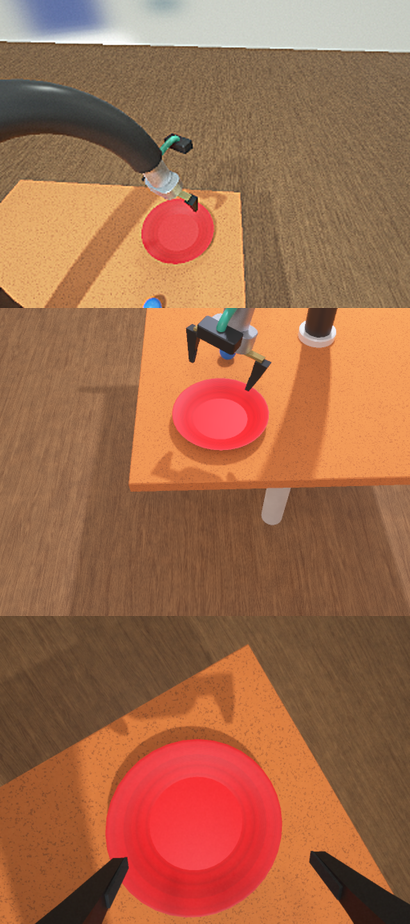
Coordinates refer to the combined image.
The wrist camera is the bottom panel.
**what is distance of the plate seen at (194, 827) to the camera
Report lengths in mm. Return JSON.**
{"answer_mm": 252}

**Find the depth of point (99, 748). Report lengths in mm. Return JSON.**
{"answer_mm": 239}

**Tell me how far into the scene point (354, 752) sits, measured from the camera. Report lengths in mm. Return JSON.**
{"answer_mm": 1367}

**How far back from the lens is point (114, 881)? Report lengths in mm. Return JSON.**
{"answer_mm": 104}

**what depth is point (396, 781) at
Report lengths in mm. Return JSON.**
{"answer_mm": 1418}

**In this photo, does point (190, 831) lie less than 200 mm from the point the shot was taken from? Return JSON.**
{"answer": false}

